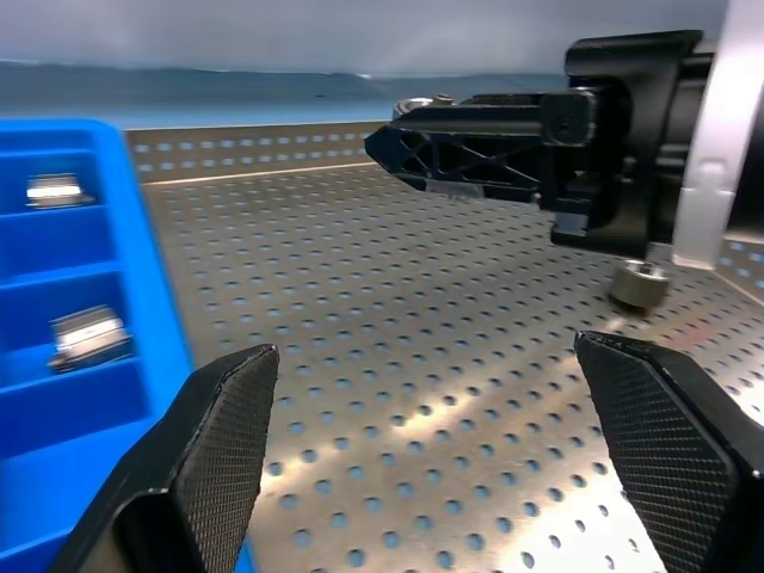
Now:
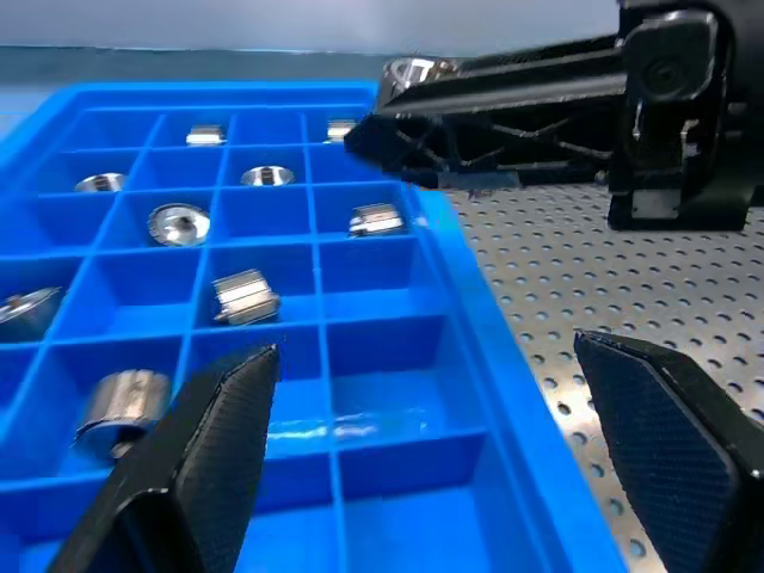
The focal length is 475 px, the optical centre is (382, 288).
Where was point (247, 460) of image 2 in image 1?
on the gripper
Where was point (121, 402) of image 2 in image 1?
out of view
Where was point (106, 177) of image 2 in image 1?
out of view
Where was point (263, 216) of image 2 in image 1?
out of view
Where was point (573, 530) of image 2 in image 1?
out of view
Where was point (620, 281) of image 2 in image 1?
[414, 344]
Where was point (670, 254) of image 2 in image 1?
[462, 298]
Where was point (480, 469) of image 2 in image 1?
out of view
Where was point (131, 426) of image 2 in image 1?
out of view
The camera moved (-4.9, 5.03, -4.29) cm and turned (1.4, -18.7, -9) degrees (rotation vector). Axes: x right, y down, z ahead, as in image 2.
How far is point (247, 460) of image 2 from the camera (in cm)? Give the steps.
In image 1: it moves with the camera, so can't triangulate
Depth by eye ~ 8.3 cm
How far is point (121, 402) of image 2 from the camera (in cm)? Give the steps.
In image 1: out of view, so can't triangulate
Depth by eye ~ 15.8 cm
